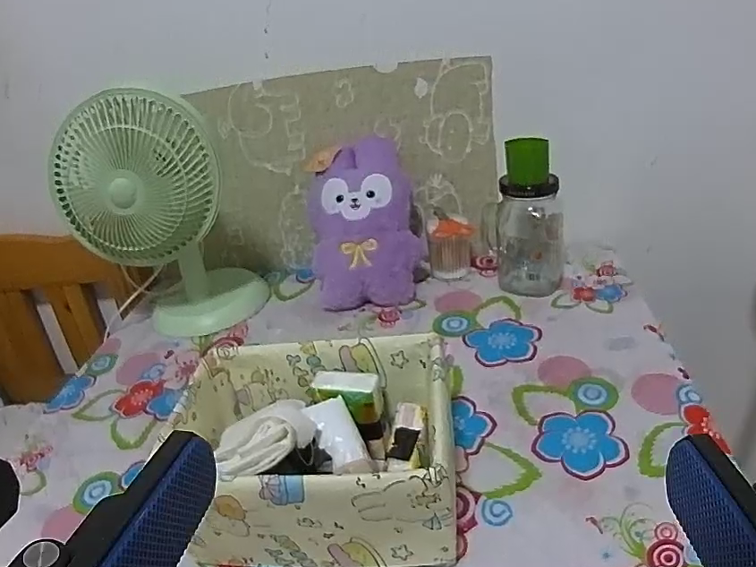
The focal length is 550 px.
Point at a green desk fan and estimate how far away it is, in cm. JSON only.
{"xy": [132, 158], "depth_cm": 52.3}
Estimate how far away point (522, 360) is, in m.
0.56
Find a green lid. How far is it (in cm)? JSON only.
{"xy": [525, 158], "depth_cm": 61.8}
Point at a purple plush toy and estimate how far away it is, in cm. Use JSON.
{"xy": [366, 251], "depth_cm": 66.9}
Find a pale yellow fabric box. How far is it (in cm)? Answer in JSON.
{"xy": [391, 518], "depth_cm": 31.1}
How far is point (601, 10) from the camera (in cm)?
66.2
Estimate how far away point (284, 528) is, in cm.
31.4
